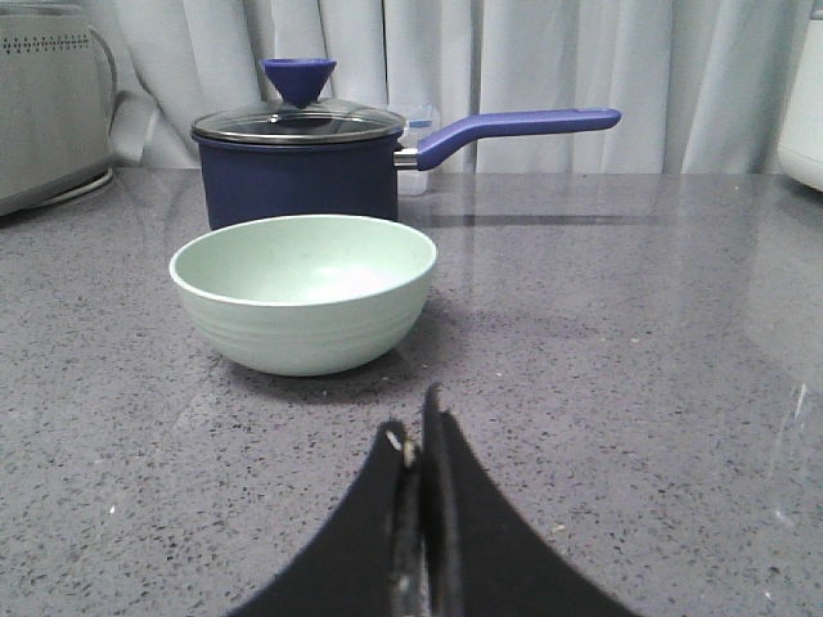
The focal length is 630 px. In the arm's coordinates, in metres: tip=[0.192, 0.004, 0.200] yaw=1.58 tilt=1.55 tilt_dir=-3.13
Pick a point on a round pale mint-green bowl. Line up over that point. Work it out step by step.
Round pale mint-green bowl: pixel (302, 291)
Where the gripper would land: below the image
Gap right in the image ≈ -0.072 m
Gap up in the image ≈ 0.264 m
Image right, in the arm's axes = (cos(yaw), sin(yaw)) = (cos(1.58), sin(1.58)) = (-0.009, 1.000)
Image up, in the arm's axes = (-sin(yaw), cos(yaw)) = (-1.000, -0.009)
Move = gap right * image right + gap up * image up = -0.072 * (-0.009, 1.000) + 0.264 * (-1.000, -0.009) = (-0.263, -0.074) m
Target = tip + move = (0.192, 0.004) + (-0.263, -0.074) = (-0.071, -0.070) m
Length of the move = sqrt((-0.263)^2 + (-0.074)^2) = 0.273 m
Lined up before the move (within 0.02 m)? 0.273 >= 0.02, so no
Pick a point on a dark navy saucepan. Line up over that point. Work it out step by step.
Dark navy saucepan: pixel (297, 169)
Where the gripper would land: below the image
Gap right in the image ≈ -0.082 m
Gap up in the image ≈ 0.353 m
Image right, in the arm's axes = (cos(yaw), sin(yaw)) = (cos(1.58), sin(1.58)) = (-0.009, 1.000)
Image up, in the arm's axes = (-sin(yaw), cos(yaw)) = (-1.000, -0.009)
Move = gap right * image right + gap up * image up = -0.082 * (-0.009, 1.000) + 0.353 * (-1.000, -0.009) = (-0.352, -0.085) m
Target = tip + move = (0.192, 0.004) + (-0.352, -0.085) = (-0.160, -0.081) m
Length of the move = sqrt((-0.352)^2 + (-0.085)^2) = 0.362 m
Lined up before the move (within 0.02 m)? 0.362 >= 0.02, so no
